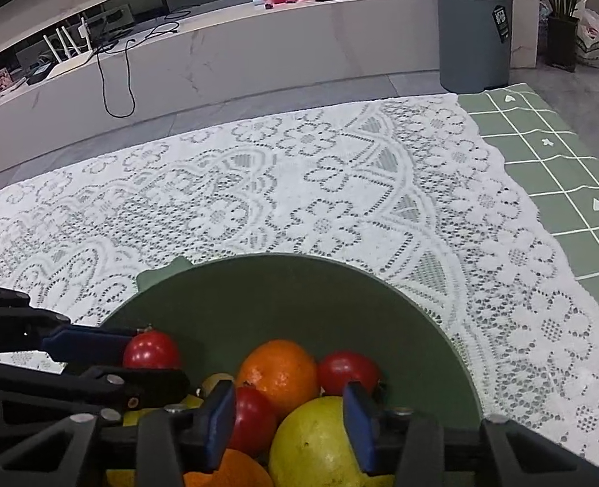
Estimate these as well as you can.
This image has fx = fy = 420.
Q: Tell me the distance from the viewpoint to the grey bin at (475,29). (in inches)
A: 44.6 inches
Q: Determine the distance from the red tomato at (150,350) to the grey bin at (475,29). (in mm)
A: 1334 millimetres
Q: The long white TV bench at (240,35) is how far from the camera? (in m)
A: 1.366 metres
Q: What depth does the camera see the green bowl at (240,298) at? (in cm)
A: 22.7 centimetres
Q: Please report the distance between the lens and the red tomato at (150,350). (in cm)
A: 19.0 centimetres
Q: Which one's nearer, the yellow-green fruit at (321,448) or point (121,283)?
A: the yellow-green fruit at (321,448)
